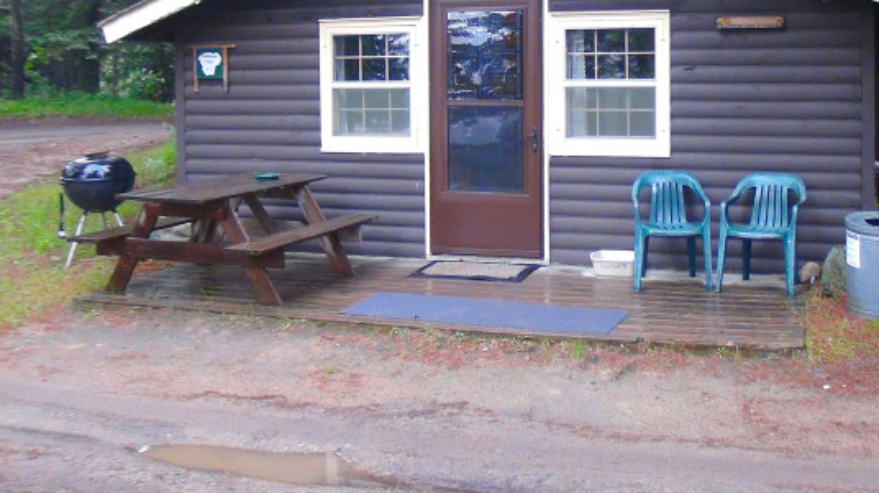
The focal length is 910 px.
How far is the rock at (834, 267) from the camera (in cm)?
659.0
